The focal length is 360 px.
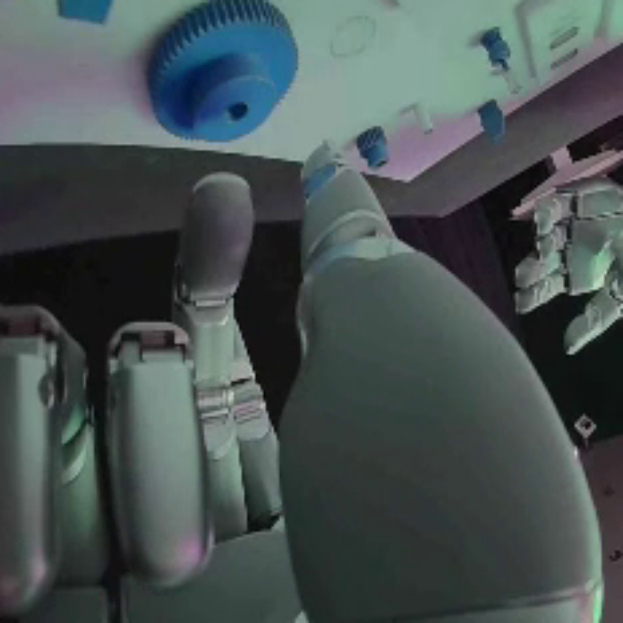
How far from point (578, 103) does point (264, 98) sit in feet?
1.49

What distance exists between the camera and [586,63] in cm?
25.7

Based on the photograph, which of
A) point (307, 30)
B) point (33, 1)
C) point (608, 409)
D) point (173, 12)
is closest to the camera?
point (33, 1)

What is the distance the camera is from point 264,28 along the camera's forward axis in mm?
114

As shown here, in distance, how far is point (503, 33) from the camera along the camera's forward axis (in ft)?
0.60

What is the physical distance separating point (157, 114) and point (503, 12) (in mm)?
191

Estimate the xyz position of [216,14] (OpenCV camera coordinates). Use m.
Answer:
(-0.032, -0.081, 0.105)

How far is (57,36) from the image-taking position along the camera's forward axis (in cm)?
8.7

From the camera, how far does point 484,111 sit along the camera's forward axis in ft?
0.91

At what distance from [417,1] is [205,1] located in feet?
0.31

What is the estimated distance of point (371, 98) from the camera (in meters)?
0.21

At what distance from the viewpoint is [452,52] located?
0.19 m

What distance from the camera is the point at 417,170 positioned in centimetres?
38.0

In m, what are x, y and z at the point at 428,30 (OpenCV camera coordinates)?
(0.062, -0.118, 0.164)

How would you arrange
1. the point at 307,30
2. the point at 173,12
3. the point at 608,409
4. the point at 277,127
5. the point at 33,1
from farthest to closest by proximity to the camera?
the point at 608,409 → the point at 277,127 → the point at 307,30 → the point at 173,12 → the point at 33,1

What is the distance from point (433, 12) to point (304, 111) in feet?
0.27

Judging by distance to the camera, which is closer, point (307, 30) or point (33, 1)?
point (33, 1)

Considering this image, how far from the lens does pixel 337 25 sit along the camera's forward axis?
0.14 metres

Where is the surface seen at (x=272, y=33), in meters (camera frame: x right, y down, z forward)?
(-0.014, -0.082, 0.118)

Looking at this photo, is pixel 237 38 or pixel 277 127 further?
pixel 277 127

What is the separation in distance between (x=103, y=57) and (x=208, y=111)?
4.3cm

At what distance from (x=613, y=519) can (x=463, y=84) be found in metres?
2.81

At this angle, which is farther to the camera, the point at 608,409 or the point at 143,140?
the point at 608,409
